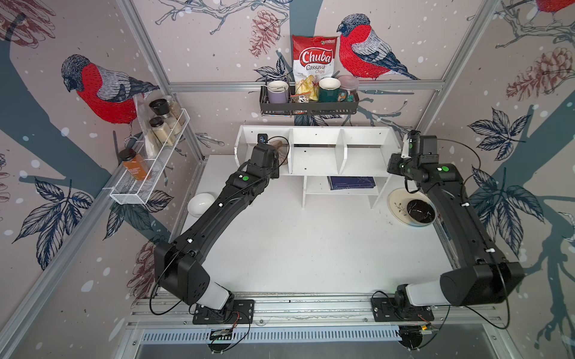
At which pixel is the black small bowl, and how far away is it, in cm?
(417, 210), 96.2 cm
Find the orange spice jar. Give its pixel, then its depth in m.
(133, 163), 0.665 m
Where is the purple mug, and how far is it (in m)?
(277, 90), 0.816 m
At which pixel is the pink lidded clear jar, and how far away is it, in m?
(350, 83), 0.863 m
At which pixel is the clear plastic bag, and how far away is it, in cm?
(142, 103), 73.8 cm
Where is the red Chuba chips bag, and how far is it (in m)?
(314, 56), 0.796 m
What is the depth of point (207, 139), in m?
1.20
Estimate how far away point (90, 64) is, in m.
0.61
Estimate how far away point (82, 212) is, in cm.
58.3
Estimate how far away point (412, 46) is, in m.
0.86
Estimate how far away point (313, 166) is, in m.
0.85
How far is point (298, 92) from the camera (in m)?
0.88
